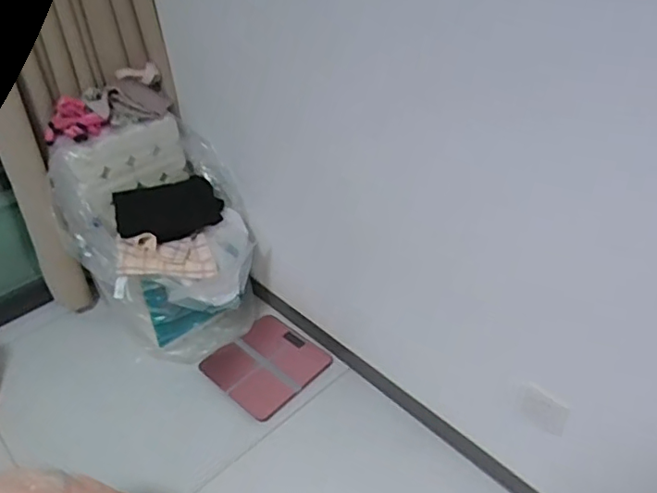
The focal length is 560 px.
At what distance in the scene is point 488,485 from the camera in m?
1.279

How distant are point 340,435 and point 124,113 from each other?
1.001m

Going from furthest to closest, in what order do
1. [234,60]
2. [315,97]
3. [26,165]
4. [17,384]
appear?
[17,384] → [26,165] → [234,60] → [315,97]

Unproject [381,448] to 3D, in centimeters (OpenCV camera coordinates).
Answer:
(12.9, 49.2, 135.9)

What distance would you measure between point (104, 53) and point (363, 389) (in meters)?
1.122

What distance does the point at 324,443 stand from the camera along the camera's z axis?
4.471ft

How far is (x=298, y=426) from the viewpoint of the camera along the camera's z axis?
138.3cm

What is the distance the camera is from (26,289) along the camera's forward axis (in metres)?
1.762

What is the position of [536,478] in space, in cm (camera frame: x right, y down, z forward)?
(43.1, 48.1, 116.0)

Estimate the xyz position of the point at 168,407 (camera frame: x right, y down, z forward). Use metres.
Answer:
(-0.432, 0.434, 1.511)

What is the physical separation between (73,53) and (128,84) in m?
0.148

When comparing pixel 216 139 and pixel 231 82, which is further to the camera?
pixel 216 139

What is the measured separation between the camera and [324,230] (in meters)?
1.440

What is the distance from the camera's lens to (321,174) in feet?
4.322

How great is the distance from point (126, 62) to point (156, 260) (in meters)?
0.568

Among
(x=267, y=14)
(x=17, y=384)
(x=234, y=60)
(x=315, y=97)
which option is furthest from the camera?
(x=17, y=384)

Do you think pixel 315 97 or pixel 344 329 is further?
pixel 344 329

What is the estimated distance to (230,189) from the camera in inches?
62.33

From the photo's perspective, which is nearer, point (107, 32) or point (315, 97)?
point (315, 97)

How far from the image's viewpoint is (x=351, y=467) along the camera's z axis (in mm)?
1334

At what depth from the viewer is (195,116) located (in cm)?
154.3

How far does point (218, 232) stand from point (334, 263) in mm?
330

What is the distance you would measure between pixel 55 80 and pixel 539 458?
4.713ft
